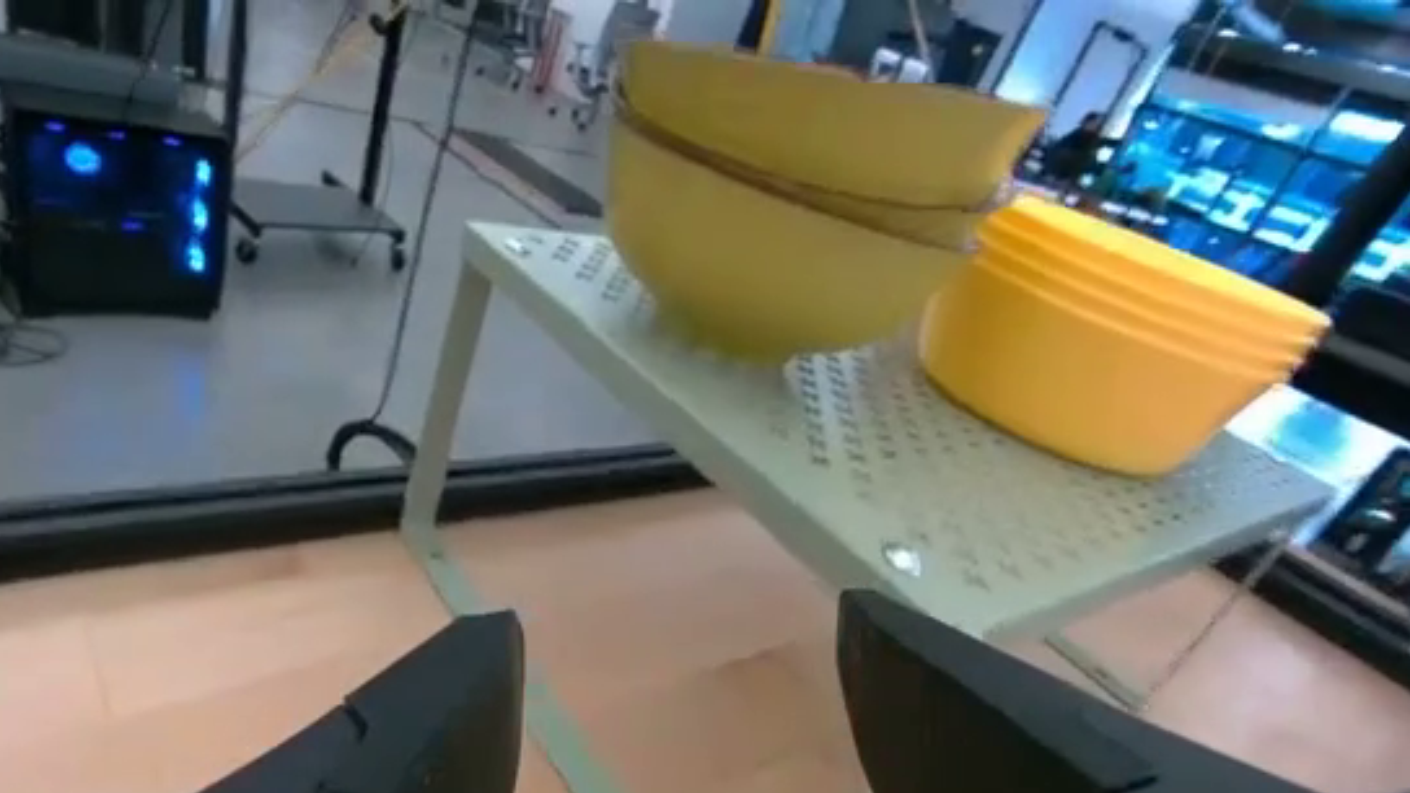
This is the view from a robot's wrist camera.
What size is the yellow bowl at (776, 281) along its longest edge?
Roughly 9.0cm at its longest.
How far into the scene is the yellow bowl at (776, 281), counting from the camera?
Close to 21.9cm.
